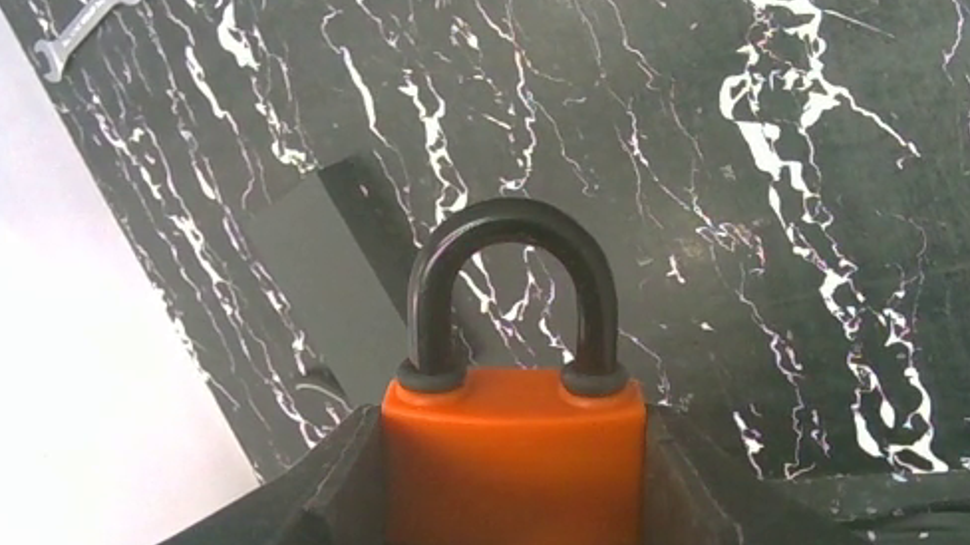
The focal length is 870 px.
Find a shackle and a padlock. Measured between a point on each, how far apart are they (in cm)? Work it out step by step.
Shackle: pixel (507, 217), depth ≈ 13.0 cm
Padlock: pixel (513, 440), depth ≈ 13.2 cm
Gap across the image ≈ 3.4 cm
Depth gap = 13.2 - 13.0 = 0.2 cm
Total distance = √(gap across the image² + depth gap²) = √(3.4² + 0.2²) = 3.4 cm
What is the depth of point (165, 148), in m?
0.662
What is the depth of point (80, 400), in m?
0.761
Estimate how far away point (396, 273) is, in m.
0.561
